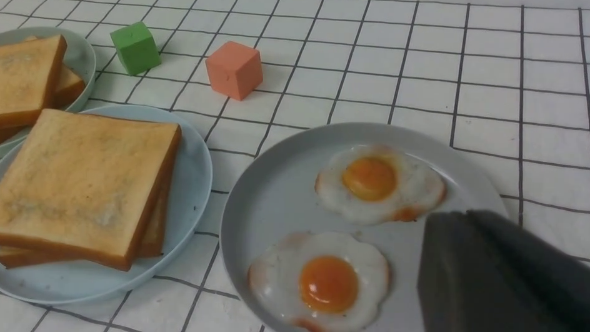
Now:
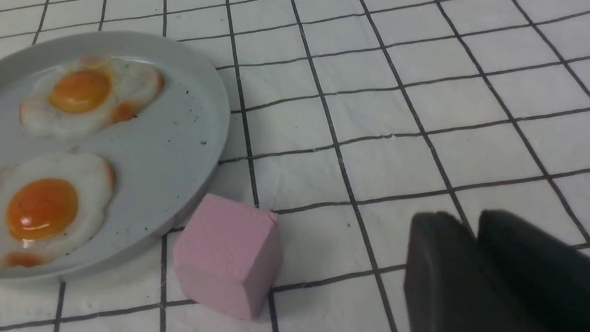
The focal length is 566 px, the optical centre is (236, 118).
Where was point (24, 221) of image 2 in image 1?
[312, 288]
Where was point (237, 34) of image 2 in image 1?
[526, 160]
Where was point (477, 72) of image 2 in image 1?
out of view
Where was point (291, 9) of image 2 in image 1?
[589, 150]
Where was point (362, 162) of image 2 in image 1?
out of view
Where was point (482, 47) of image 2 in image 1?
out of view
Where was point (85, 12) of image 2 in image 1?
[379, 91]
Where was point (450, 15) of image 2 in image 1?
out of view
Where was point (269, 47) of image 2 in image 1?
[558, 187]
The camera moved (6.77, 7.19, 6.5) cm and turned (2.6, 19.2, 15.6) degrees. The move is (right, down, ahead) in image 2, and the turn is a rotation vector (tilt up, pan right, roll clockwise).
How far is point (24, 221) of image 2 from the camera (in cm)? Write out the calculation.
In image 1: (312, 288)
Lens distortion: small
With the camera's turn undone = (312, 288) rotated by (-2.6, -19.2, -15.6) degrees = (170, 315)
Parallax in x = 170 − 24 = 146 px
Pixels from centre = 170 − 236 = -66 px
Depth = (focal length × move right − pixels from centre × move ahead) / parallax = (566 × 6.77 − (-66) × 6.5) / 146 = (3831.82 − (-429)) / 146 = 4260.82 / 146 = 29.2 cm
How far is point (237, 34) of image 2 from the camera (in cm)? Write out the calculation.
In image 1: (526, 160)
Lens distortion: small
With the camera's turn undone = (526, 160) rotated by (-2.6, -19.2, -15.6) degrees = (321, 133)
Parallax in y = 133 − 34 = 99 px
Pixels from centre = 133 − 118 = 15 px
Depth = (focal length × move down − pixels from centre × move ahead) / parallax = (566 × 7.19 − 15 × 6.5) / 99 = (4069.54 − 97.5) / 99 = 3972.04 / 99 = 40.1 cm
